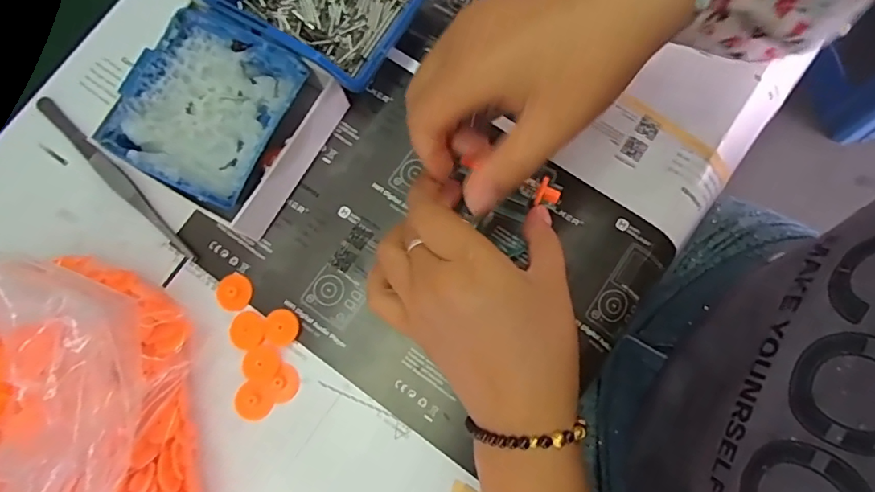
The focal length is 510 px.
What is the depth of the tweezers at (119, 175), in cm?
32.9
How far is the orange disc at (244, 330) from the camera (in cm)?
30.7
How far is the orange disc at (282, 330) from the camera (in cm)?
30.9
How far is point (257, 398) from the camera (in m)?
0.297
